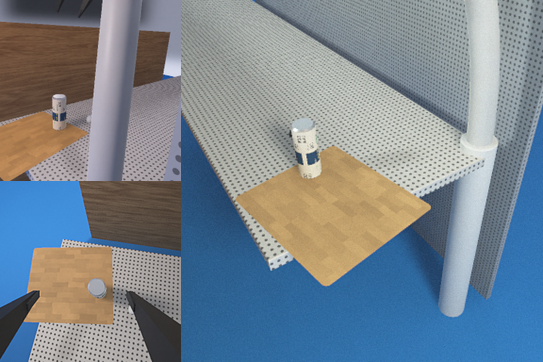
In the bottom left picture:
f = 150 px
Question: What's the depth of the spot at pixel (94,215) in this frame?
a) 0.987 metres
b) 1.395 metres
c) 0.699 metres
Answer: a) 0.987 metres

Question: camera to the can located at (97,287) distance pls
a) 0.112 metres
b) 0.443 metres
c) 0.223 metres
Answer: b) 0.443 metres

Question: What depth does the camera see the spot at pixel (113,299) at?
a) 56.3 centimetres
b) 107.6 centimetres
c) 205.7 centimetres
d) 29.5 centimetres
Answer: a) 56.3 centimetres

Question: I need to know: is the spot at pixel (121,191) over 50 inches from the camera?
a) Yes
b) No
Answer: b) No

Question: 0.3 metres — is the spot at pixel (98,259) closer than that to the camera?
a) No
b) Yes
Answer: a) No

